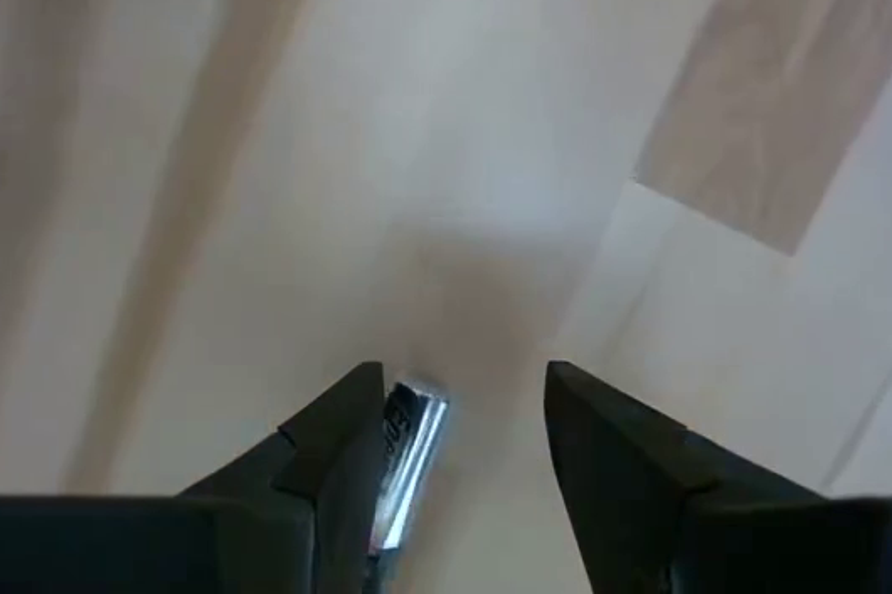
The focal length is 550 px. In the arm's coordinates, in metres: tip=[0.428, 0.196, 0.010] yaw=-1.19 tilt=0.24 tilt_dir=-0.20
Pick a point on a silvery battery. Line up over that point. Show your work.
Silvery battery: pixel (406, 456)
Where the gripper would land: (456, 377)
Gap right in the image: about -0.011 m
Gap up in the image: about -0.016 m
Image right, in the arm's axes = (cos(yaw), sin(yaw)) = (cos(-1.19), sin(-1.19)) = (0.372, -0.928)
Image up, in the arm's axes = (-sin(yaw), cos(yaw)) = (0.928, 0.372)
Move = gap right * image right + gap up * image up = -0.011 * (0.372, -0.928) + (-0.016) * (0.928, 0.372) = (-0.019, 0.004) m
New position = tip + move = (0.428, 0.196) + (-0.019, 0.004) = (0.409, 0.200) m
Length of the move = sqrt((-0.019)^2 + 0.004^2) = 0.019 m
Lined up before moving (within 0.02 m)? 0.019 < 0.02, so yes
